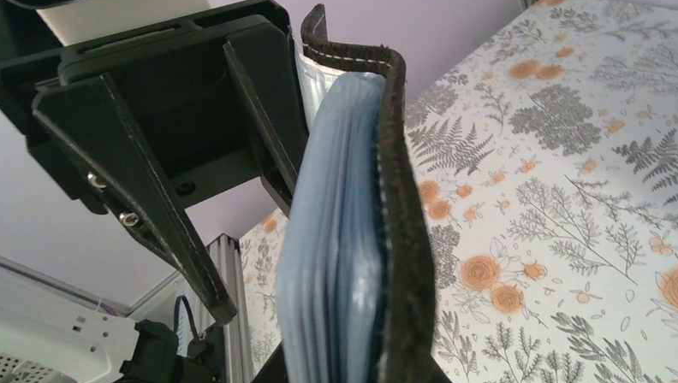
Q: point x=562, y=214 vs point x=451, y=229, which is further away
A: Point x=451, y=229
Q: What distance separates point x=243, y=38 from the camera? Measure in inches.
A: 4.8 inches
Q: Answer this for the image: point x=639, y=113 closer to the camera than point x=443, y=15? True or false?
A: True
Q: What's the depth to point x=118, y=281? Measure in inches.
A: 29.5 inches
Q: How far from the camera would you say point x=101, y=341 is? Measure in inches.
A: 15.4 inches
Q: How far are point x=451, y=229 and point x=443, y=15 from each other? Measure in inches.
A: 15.5 inches
